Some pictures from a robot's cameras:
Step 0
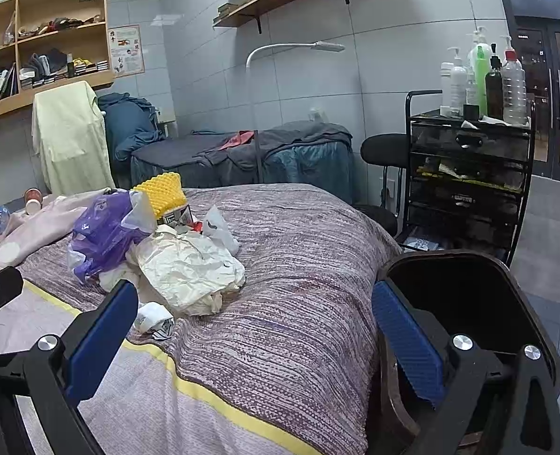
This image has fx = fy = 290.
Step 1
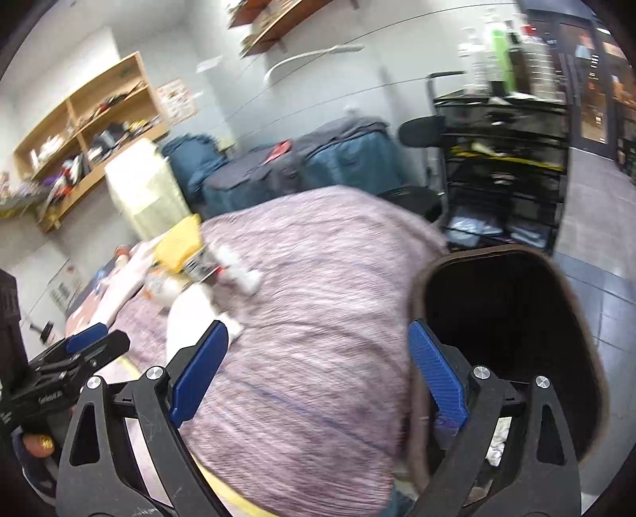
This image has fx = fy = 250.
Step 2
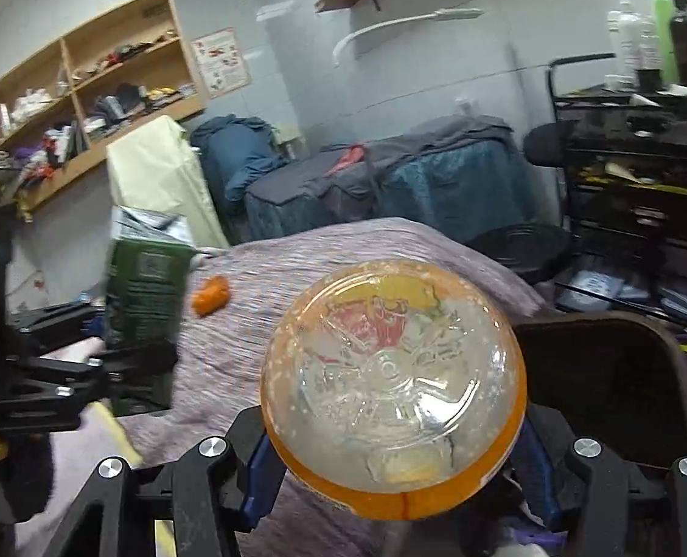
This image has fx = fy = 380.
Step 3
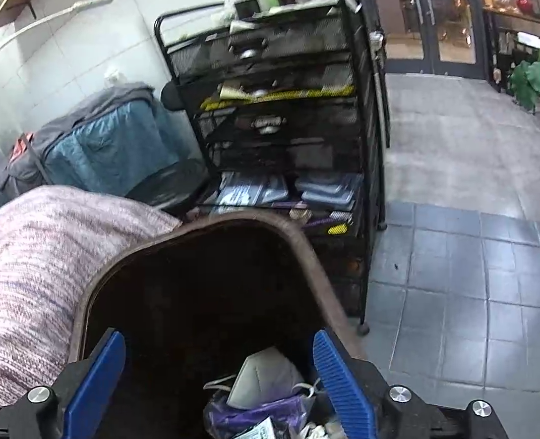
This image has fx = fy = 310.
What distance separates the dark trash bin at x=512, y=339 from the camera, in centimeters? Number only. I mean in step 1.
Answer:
30.6
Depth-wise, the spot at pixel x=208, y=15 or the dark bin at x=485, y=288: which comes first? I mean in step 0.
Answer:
dark bin at x=485, y=288
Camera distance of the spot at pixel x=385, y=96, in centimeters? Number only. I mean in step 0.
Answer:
113.5
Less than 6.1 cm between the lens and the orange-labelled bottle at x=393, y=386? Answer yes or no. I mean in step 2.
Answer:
No.
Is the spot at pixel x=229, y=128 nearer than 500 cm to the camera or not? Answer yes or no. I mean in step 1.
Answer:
Yes.
